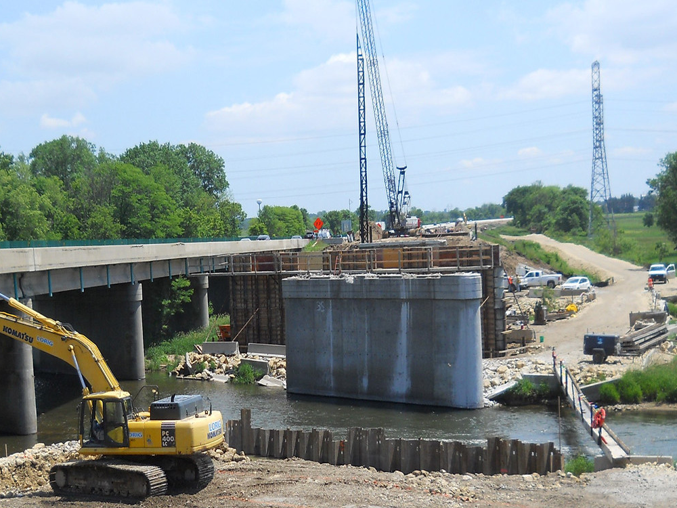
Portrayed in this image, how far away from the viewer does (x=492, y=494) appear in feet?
60.4

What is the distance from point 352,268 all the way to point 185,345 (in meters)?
12.8

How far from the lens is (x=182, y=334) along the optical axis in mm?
50675

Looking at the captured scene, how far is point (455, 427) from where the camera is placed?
29128 millimetres

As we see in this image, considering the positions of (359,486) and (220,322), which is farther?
(220,322)

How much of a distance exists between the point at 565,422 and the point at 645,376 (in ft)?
18.3

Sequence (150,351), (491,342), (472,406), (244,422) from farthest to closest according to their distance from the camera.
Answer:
1. (150,351)
2. (491,342)
3. (472,406)
4. (244,422)

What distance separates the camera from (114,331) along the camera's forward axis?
1696 inches

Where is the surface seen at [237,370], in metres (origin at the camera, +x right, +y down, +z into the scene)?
(-5.07, 5.81, 40.03)

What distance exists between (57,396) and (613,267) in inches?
2317

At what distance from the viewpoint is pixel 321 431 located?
23774 mm

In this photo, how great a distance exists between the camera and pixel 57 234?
71796 millimetres

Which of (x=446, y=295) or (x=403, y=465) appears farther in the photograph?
(x=446, y=295)

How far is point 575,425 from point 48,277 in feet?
68.7

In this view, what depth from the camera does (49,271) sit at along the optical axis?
3217 cm

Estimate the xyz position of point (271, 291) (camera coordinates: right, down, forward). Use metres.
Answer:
(-3.68, 2.05, 43.64)

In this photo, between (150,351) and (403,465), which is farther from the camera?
(150,351)

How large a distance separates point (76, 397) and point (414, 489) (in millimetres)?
24157

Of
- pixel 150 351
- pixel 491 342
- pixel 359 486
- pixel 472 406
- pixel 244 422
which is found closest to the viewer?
pixel 359 486

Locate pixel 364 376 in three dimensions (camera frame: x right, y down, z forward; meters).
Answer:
(1.09, 5.19, 34.08)

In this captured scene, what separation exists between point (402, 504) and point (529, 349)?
2361cm

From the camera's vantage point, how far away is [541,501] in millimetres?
17857

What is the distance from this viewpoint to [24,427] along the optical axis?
29.7 m
